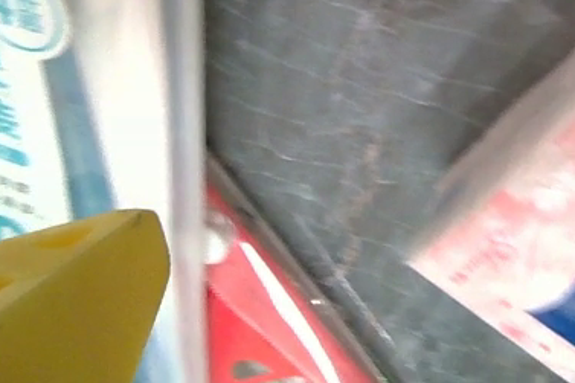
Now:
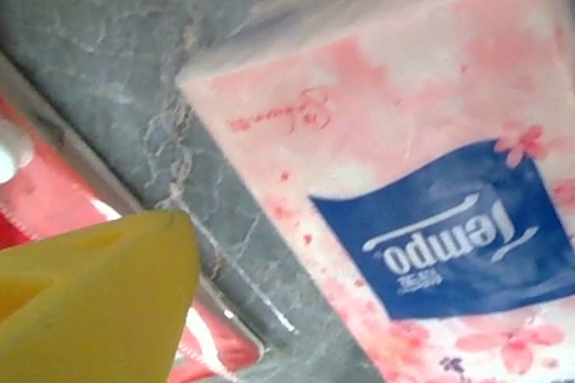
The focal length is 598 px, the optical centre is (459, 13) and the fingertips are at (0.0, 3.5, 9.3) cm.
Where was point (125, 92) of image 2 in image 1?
[311, 191]
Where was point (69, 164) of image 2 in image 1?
[262, 247]
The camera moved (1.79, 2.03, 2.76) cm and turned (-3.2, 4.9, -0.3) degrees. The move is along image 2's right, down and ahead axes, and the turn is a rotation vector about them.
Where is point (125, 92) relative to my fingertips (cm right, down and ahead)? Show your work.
In image 1: (311, 191)
Lens distortion: small
Without the rotation = (311, 191) rotated by (3.2, -4.9, 0.3) degrees = (257, 158)
Shift in x = 257 - 125 = 132 px
Pixels from centre = 257 - 459 = -202 px
Depth = (focal length * move right - pixels from centre * move ahead) / shift = (598 * 1.79 - (-202) * 2.76) / 132 = (1070.42 - (-557.52)) / 132 = 1627.94 / 132 = 12.3 cm
Right of the camera = (x - centre x) * depth / focal length = (125 - 459) * 12.3 / 598 = -6.9 cm
Down from the camera = (y - centre y) * depth / focal length = (92 - 13) * 12.3 / 598 = 1.6 cm
From the fingertips = (right, down, depth) - fingertips = (-6.9, 1.6, 12.3) - (0.0, 3.5, 9.3) = (-6.9, -1.9, 3.0) cm
Would closing now pinch that exact spot? no
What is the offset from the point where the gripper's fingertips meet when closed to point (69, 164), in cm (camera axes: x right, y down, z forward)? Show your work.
In image 1: (262, 247)
Lens distortion: small
Without the rotation = (262, 247) rotated by (3.2, -4.9, 0.3) degrees = (207, 215)
Shift in x = 207 - 69 = 138 px
Pixels from centre = 207 - 459 = -252 px
Depth = (focal length * move right - pixels from centre * move ahead) / shift = (598 * 1.79 - (-252) * 2.76) / 138 = (1070.42 - (-695.52)) / 138 = 1765.94 / 138 = 12.8 cm
Right of the camera ~ -8.5 cm
Down from the camera ~ 3.3 cm
From the fingertips = (right, down, depth) - fingertips = (-8.5, 3.3, 12.8) - (0.0, 3.5, 9.3) = (-8.5, -0.2, 3.5) cm
Would closing now pinch that exact spot? no
